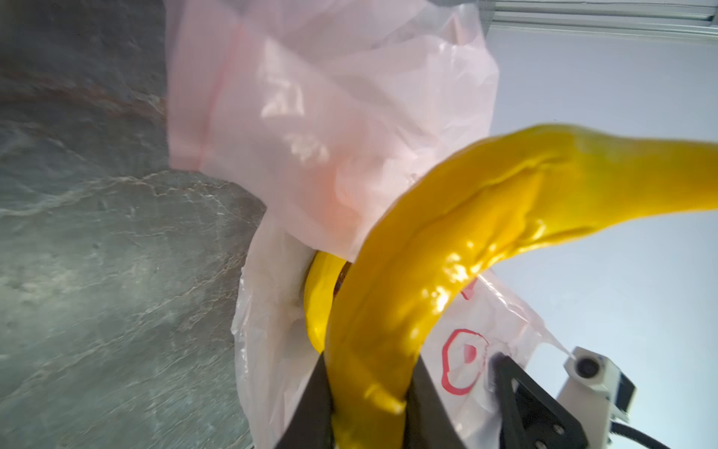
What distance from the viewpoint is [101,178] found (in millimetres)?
102

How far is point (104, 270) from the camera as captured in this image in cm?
11.4

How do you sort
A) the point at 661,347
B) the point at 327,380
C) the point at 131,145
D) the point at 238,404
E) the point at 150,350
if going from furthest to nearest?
the point at 661,347 > the point at 238,404 > the point at 150,350 > the point at 131,145 > the point at 327,380

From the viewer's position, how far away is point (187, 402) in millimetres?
182

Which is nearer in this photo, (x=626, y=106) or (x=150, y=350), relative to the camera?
(x=150, y=350)

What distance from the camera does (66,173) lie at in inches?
3.68

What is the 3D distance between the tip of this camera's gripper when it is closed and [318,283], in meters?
0.153

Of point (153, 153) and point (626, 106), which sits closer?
point (153, 153)

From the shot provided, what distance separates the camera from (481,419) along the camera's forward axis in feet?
0.707

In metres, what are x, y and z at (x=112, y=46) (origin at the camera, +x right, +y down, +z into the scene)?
(-0.092, -0.060, 0.092)

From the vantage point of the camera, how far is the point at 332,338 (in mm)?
69

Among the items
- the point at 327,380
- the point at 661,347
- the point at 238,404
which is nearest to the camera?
the point at 327,380

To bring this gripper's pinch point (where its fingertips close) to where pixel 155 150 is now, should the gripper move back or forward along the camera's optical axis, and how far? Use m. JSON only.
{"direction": "forward", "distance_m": 0.020}

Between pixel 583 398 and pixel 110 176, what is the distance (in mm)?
378

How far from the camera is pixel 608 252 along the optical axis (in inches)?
19.30

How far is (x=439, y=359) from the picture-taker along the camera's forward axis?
22.7 cm

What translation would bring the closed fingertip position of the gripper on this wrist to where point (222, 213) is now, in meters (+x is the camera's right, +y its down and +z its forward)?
(-0.085, -0.055, 0.059)

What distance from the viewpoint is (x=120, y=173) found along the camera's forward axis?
4.20 inches

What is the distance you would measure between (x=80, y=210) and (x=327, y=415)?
0.120 metres

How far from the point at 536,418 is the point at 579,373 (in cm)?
7.0

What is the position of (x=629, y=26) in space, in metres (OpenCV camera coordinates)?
(0.498, -0.340, 0.470)

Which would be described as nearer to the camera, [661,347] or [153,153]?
[153,153]

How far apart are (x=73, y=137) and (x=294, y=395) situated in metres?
0.247

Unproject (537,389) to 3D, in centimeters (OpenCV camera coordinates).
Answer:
(14.9, 13.4, 21.5)

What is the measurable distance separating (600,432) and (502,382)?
9.2cm

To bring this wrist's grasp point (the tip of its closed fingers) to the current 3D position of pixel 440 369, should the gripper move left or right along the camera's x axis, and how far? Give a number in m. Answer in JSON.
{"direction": "right", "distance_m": 0.070}

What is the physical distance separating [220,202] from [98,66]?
72 mm
